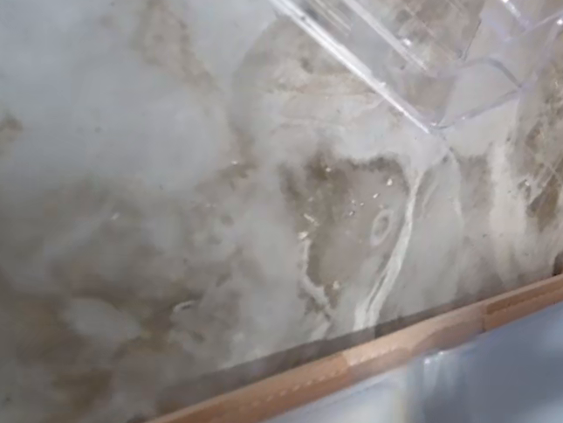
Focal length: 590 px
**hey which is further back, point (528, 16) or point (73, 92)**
Point (528, 16).

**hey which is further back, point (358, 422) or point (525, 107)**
Point (525, 107).

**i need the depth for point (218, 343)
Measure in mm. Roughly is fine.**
127 millimetres.

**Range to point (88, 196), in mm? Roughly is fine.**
118 millimetres.

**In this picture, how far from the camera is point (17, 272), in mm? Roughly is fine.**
114 millimetres.

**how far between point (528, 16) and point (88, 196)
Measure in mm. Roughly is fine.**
131 millimetres.

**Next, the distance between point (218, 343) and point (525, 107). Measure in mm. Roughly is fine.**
108 millimetres.

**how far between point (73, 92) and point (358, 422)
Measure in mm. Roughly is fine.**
88 millimetres.

